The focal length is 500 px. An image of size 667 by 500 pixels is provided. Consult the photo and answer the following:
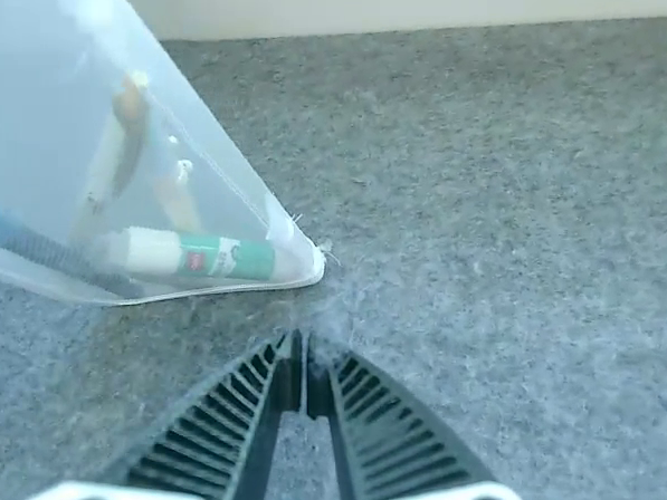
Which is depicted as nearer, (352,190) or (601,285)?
(601,285)

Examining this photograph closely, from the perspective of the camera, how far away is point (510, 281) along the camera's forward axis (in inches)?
9.79

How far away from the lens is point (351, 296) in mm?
260

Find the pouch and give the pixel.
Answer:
(70, 114)

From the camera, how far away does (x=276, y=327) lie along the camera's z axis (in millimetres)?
255

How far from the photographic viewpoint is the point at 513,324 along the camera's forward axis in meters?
0.234

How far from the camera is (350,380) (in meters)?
0.111

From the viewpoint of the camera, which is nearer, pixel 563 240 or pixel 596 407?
pixel 596 407

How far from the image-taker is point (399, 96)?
36.5 centimetres

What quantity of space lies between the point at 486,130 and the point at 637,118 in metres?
0.089

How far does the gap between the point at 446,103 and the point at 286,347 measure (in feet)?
0.902

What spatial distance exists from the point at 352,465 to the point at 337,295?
17.5 centimetres

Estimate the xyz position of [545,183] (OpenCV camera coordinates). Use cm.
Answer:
(12.1, -3.8, 28.5)

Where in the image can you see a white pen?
(198,258)

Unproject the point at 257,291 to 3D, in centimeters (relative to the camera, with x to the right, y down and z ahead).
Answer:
(-4.1, 2.3, 27.2)

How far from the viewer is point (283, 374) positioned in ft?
0.382

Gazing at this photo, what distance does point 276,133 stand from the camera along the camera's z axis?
36.4cm

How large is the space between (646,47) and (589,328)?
238 mm

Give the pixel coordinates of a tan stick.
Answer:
(120, 136)

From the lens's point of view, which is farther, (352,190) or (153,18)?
(153,18)
